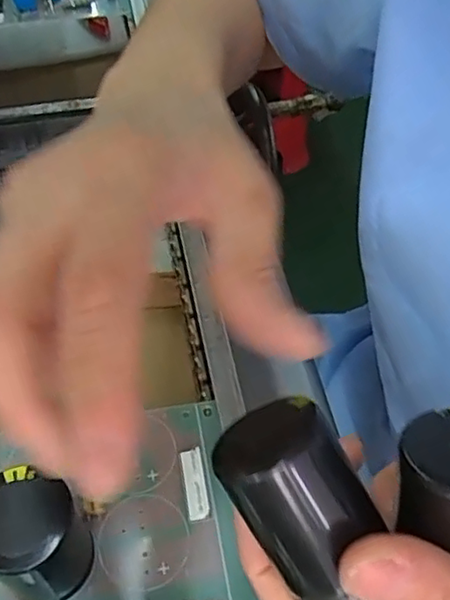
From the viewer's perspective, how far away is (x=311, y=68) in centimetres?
32.7

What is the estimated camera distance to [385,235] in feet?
0.821

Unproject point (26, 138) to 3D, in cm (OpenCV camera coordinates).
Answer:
(-17.8, -14.5, 53.0)

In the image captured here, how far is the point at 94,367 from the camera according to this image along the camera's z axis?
13.2 cm

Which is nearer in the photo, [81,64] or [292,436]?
[292,436]

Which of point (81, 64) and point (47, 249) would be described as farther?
point (81, 64)

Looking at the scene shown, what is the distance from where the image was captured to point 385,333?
25.9 cm

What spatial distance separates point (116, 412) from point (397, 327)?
15.4cm

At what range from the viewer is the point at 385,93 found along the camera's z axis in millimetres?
237

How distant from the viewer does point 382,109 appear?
23.9 centimetres

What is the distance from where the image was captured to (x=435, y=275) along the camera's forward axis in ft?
0.792

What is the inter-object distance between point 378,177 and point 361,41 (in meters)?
0.076

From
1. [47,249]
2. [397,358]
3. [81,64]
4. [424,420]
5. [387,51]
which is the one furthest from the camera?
[81,64]

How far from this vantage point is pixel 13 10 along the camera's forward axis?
46.6cm

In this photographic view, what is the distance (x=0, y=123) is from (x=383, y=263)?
1.290 feet

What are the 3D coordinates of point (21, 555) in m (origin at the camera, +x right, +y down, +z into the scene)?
(-0.063, 0.079, 0.187)

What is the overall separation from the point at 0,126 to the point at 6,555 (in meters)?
0.421

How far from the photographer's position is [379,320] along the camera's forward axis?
0.261m

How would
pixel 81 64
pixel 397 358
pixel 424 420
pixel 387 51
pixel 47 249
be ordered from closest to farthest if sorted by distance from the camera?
pixel 47 249
pixel 424 420
pixel 387 51
pixel 397 358
pixel 81 64

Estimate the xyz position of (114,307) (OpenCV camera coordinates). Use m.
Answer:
(-0.024, 0.001, 0.133)

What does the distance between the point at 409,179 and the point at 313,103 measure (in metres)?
0.295

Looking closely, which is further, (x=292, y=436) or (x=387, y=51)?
(x=387, y=51)

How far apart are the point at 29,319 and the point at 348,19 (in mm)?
213
